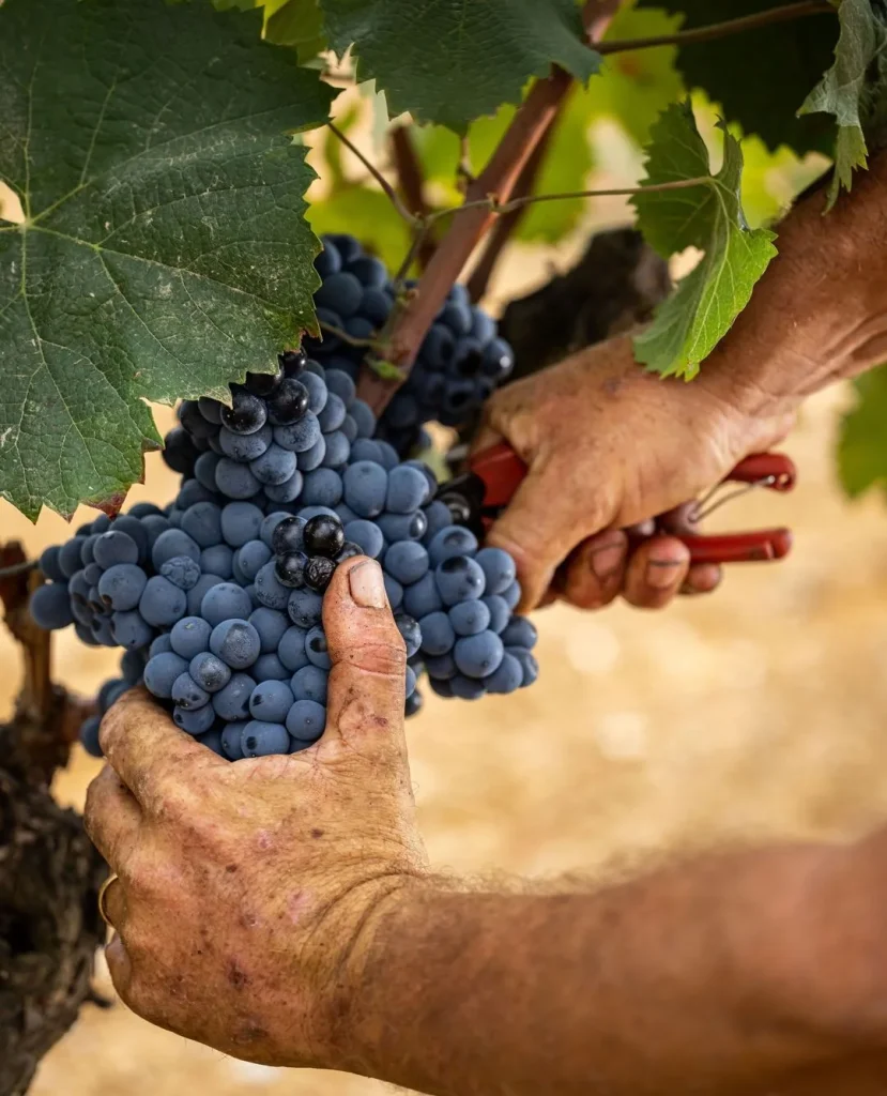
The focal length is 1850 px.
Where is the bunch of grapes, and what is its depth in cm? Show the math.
Pixel: (277, 566)
Edge pixels: (36, 593), (509, 558)
Apparent span = √((509 − 36)² + (593 − 558)²) = 474 px
Real span ≈ 15.1 cm
Distance from the camera = focal length × real span / apparent span = 1850 × 15.1 / 474 = 58.9 cm
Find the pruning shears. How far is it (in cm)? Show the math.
Pixel: (722, 547)
Edge pixels: (440, 488), (789, 531)
Apparent span = √((789 − 440)² + (531 − 488)²) = 352 px
Real span ≈ 13.1 cm
Distance from the camera = focal length × real span / apparent span = 1850 × 13.1 / 352 = 68.8 cm
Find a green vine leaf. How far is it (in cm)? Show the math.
Pixel: (704, 232)
Edge pixels: (687, 103), (696, 373)
Apparent span = √((696 − 687)² + (373 − 103)²) = 270 px
Real span ≈ 9.1 cm
Distance from the camera = focal length × real span / apparent span = 1850 × 9.1 / 270 = 62.4 cm
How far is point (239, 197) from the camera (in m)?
0.57
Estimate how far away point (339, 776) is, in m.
0.56
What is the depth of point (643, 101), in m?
0.90
